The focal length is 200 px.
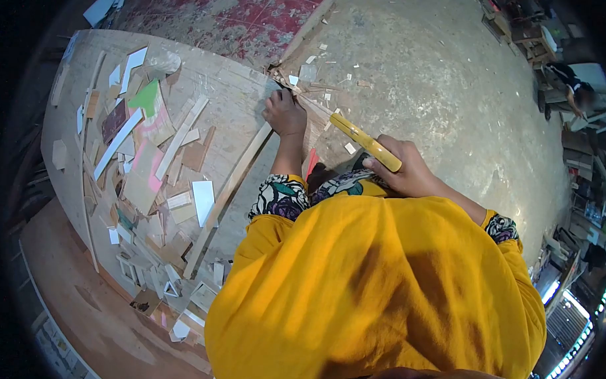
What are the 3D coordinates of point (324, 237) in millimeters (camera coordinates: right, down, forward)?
(25, 54, 228)

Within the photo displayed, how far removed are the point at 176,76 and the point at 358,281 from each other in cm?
69.1

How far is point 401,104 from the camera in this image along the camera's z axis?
1104mm

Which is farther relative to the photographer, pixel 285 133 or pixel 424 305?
pixel 285 133

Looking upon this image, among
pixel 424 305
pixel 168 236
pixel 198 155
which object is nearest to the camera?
pixel 424 305

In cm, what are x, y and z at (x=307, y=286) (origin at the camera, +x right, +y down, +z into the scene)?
(0.4, 9.6, 18.6)

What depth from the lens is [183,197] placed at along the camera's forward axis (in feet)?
1.751

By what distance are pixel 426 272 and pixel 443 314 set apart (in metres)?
0.049

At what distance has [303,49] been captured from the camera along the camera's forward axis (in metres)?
1.064

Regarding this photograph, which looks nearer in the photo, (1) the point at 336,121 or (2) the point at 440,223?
(2) the point at 440,223

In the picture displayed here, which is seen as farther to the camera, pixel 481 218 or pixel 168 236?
pixel 168 236

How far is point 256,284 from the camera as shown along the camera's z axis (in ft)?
0.641

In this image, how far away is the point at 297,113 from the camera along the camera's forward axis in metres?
0.443

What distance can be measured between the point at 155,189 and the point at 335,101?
104.1 cm

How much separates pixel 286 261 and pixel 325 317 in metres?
0.079

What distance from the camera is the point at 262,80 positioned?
47.3 cm

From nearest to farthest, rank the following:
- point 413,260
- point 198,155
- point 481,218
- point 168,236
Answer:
1. point 413,260
2. point 481,218
3. point 198,155
4. point 168,236

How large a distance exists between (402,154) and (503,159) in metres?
1.894

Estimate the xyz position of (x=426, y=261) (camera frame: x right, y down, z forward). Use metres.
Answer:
(0.124, 0.072, 0.170)

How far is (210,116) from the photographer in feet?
1.625

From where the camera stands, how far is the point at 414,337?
4.62 inches

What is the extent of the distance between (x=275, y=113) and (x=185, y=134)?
0.888 feet

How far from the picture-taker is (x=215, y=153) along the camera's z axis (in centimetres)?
51.7
